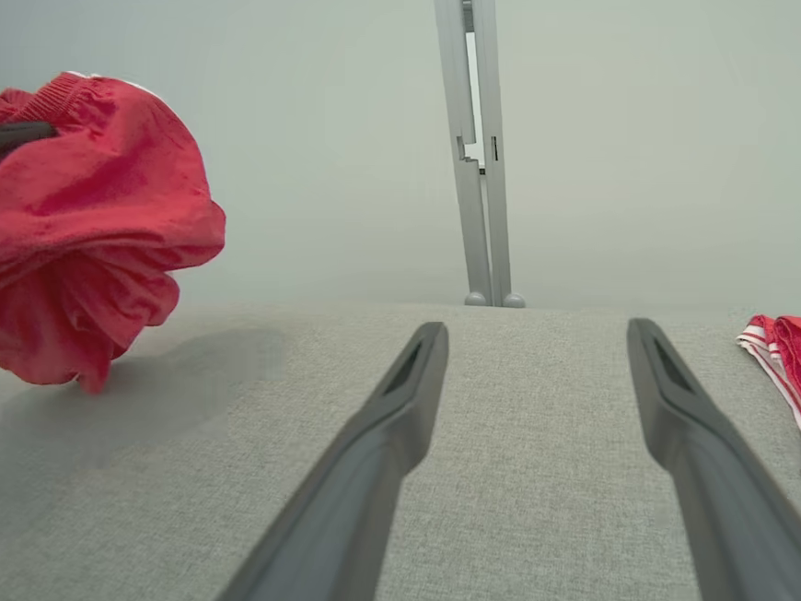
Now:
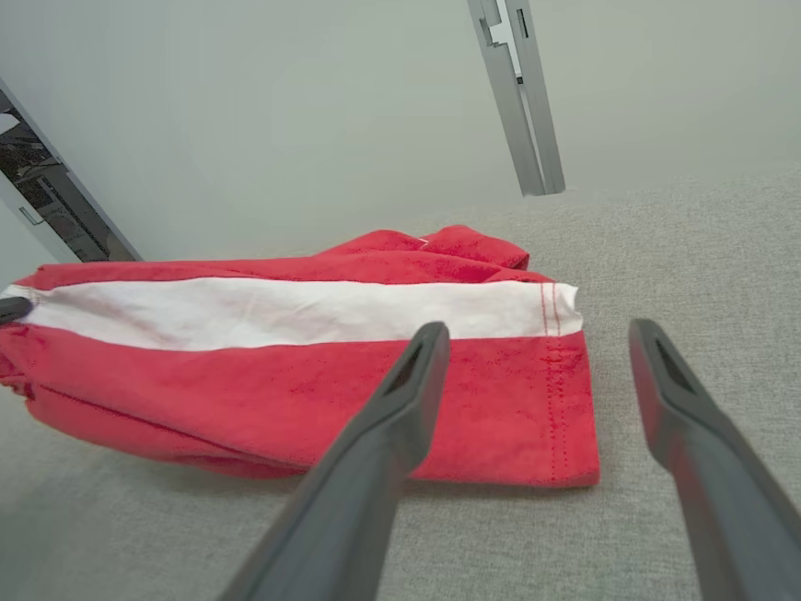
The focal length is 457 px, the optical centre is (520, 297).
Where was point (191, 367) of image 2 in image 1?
moved
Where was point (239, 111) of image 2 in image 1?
[205, 163]
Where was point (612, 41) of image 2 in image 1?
[569, 178]
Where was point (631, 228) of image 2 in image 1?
[563, 362]
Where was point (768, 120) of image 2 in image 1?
[692, 267]
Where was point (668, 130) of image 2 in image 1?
[608, 260]
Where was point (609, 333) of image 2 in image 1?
[532, 468]
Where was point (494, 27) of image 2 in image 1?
[469, 145]
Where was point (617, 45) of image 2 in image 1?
[573, 182]
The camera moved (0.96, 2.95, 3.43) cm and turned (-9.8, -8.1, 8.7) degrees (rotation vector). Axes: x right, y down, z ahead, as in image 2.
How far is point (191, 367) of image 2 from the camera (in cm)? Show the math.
Match in image 1: it moved, so can't triangulate
Estimated depth: about 21.7 cm
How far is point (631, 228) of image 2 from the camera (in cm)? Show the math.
Match in image 1: (563, 362)
Lens distortion: small
Without the rotation = (563, 362) rotated by (9.8, 8.1, -8.7) degrees = (632, 272)
Disparity in y = 272 - 228 = 44 px
Pixels from centre = 272 - 297 = -25 px
Depth = (focal length * move down - pixels from centre * move ahead) / disparity = (457 * 2.95 - (-25) * 3.43) / 44 = (1348.15 - (-85.75)) / 44 = 1433.9 / 44 = 32.6 cm
